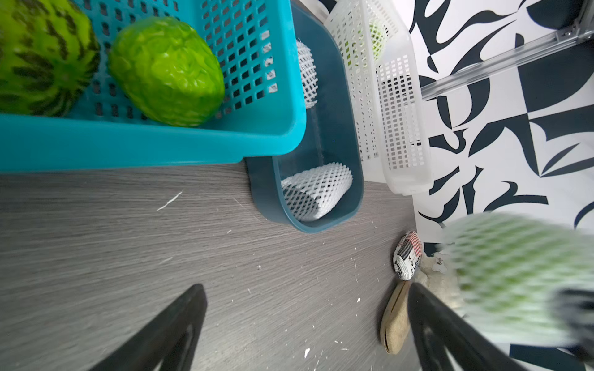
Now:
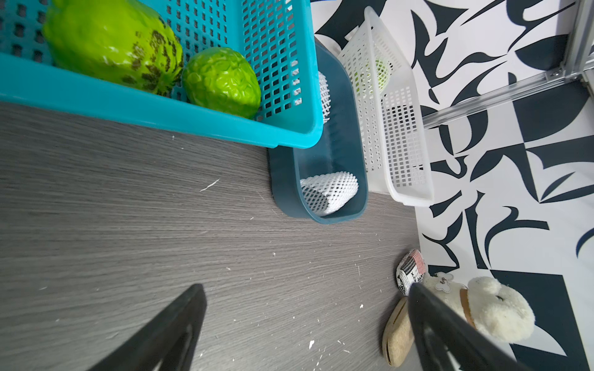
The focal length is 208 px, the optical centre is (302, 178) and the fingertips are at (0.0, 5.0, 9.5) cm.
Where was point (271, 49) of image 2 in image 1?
[235, 16]
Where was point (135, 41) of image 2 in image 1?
out of view
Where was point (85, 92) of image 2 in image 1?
out of view
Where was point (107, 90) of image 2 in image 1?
out of view
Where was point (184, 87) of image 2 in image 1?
[113, 77]
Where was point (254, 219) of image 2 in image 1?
[232, 232]
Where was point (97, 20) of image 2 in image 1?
out of view
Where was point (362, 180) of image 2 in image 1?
[356, 170]
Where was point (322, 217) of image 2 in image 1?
[311, 224]
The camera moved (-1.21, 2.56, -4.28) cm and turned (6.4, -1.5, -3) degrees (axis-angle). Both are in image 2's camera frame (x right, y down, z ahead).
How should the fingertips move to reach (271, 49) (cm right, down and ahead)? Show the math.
Match in image 1: (235, 16)
Lens distortion: small, but non-square pixels can throw off triangulation
Depth ≈ 24.7 cm
Right of the camera ≈ -3.6 cm
Down from the camera ≈ -14.4 cm
From the fingertips = (right, down, depth) − fingertips = (-3.6, -14.4, 24.7) − (0.0, 5.0, 9.5) = (-3.6, -19.4, 15.2) cm
Is that point where the fingertips would close? no
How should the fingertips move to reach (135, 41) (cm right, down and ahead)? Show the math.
Match in image 1: out of view, so can't triangulate
Depth ≈ 13.3 cm
Right of the camera ≈ -10.8 cm
Down from the camera ≈ -8.3 cm
From the fingertips = (right, down, depth) − fingertips = (-10.8, -8.3, 13.3) − (0.0, 5.0, 9.5) = (-10.8, -13.3, 3.8) cm
Is that point where the fingertips would close? no
